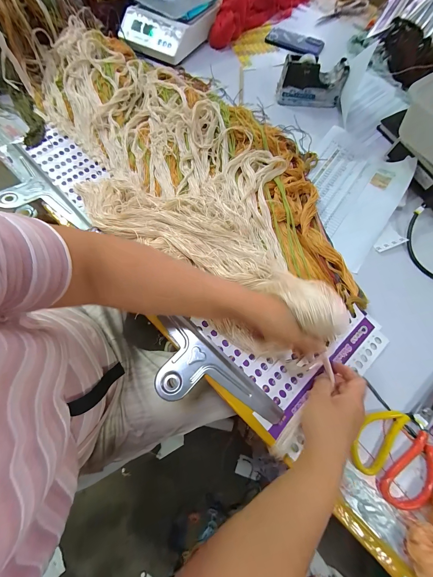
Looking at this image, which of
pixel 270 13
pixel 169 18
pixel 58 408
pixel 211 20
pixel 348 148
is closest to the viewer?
pixel 58 408

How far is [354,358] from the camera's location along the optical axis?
36.2 cm

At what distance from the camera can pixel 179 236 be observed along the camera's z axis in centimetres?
38.6

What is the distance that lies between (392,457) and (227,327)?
295 millimetres

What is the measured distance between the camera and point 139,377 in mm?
465

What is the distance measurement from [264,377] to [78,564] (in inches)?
35.61

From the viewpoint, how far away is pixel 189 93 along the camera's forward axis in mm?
516

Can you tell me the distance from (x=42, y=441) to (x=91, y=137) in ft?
1.825

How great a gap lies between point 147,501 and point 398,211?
1116 millimetres

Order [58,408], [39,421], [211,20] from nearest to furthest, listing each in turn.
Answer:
[39,421], [58,408], [211,20]

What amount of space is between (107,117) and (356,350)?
2.183ft

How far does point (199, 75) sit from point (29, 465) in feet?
2.755

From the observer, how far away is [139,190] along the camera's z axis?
0.417m

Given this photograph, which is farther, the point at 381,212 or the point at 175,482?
the point at 175,482

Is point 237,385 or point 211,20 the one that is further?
point 211,20

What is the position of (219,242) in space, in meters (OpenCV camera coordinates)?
(0.004, -0.077, 0.379)

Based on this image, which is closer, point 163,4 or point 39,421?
point 39,421

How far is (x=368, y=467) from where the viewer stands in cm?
31.0

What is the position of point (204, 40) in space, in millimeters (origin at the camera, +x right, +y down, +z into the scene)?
(-33, -702, 639)

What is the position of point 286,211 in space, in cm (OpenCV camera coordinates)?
(12.8, -14.1, 41.5)

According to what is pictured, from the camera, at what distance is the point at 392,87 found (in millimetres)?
594

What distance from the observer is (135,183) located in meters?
0.429

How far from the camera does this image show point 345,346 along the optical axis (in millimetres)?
366
